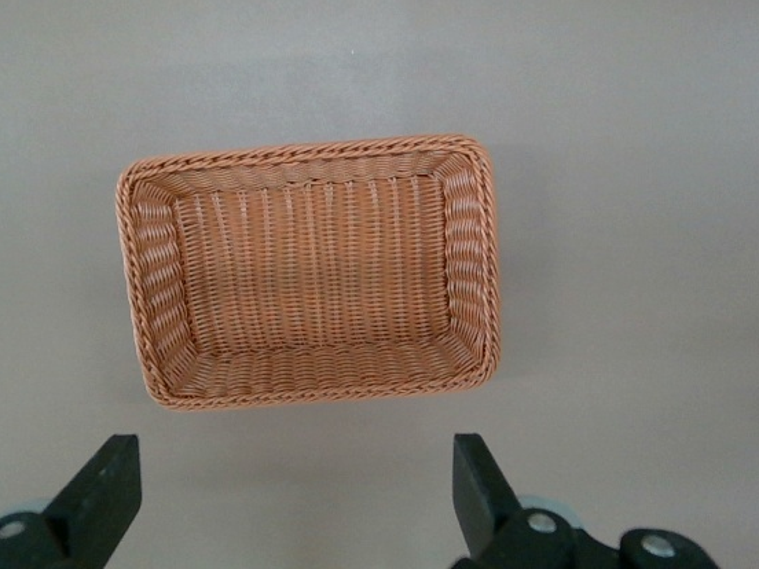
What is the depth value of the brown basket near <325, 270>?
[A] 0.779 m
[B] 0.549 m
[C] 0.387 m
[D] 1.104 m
[B]
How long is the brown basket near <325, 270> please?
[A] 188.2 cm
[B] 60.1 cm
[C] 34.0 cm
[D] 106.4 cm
[C]
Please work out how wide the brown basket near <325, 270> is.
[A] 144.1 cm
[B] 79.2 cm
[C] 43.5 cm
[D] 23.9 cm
[D]
